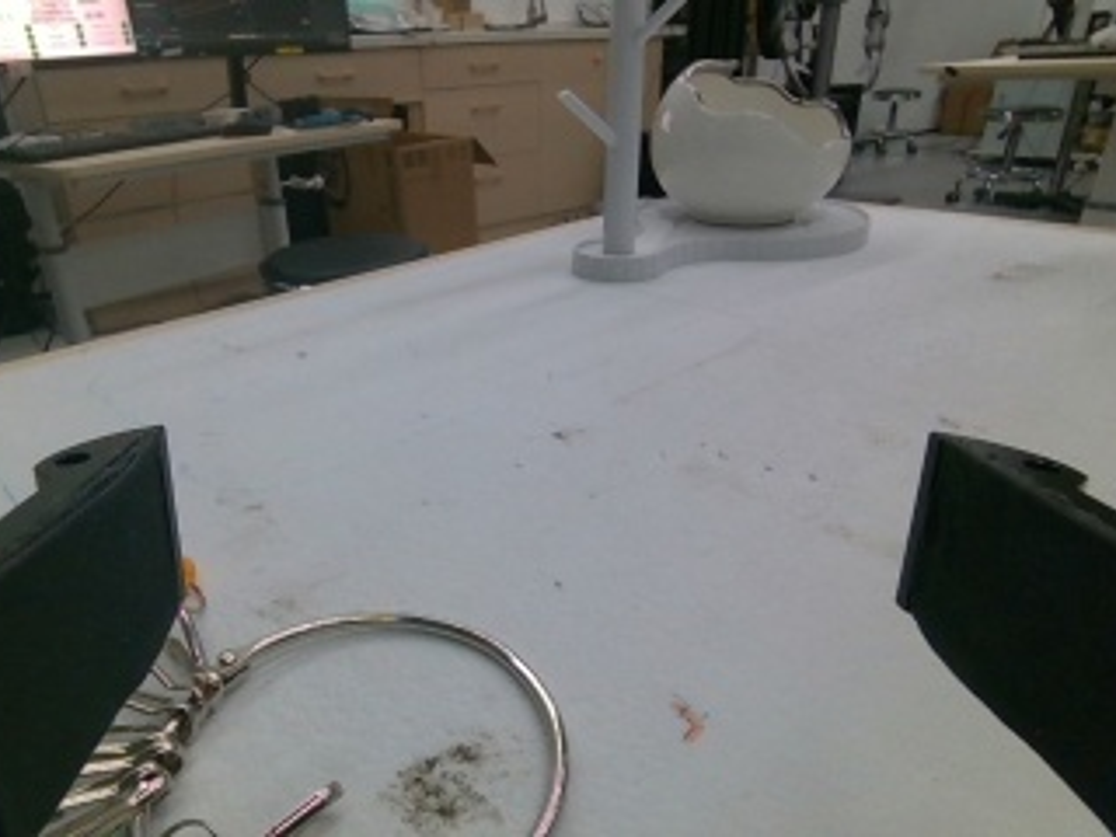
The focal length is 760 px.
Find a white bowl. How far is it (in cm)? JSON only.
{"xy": [748, 148], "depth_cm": 48.9}
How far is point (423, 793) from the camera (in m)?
0.15
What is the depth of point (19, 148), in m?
1.38
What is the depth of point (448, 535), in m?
0.23
